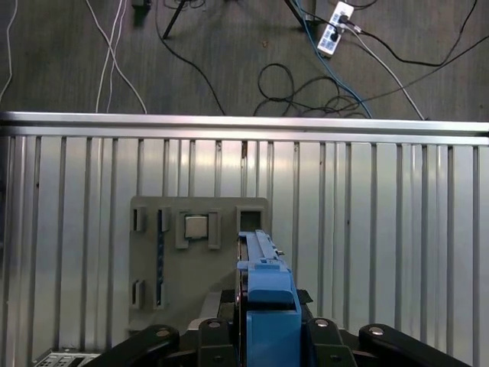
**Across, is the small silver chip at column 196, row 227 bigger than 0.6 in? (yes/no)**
yes

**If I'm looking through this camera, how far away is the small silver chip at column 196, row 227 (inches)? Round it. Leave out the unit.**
17

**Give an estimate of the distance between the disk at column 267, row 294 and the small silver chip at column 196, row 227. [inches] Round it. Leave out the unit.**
13

